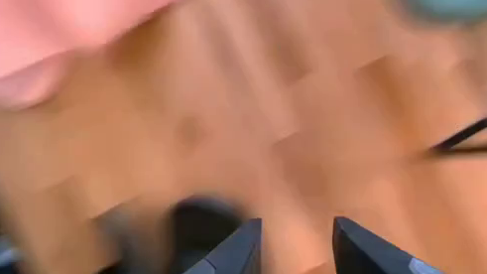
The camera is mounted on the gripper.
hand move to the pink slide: 25.8 cm to the left, 7.5 cm up, 23.9 cm forward
